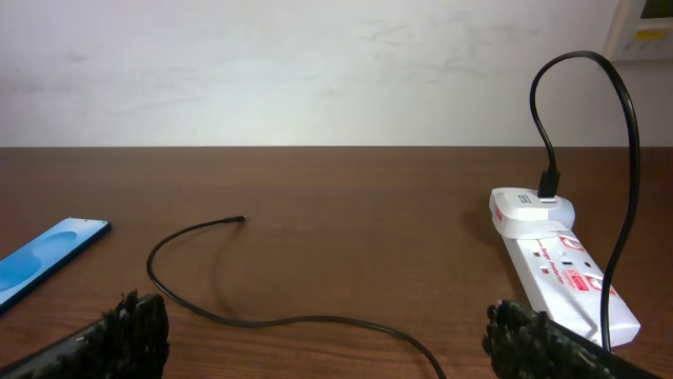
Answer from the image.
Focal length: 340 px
**Question:** If a sheet were pulled sideways across the picture so it covered the white adapter at (559, 273) before the phone at (36, 261), which side would it come from, left or right?
**Answer:** Right.

**Question:** Does the white adapter at (559, 273) sit sideways between the phone at (36, 261) and the image's left edge?
**Answer:** No.

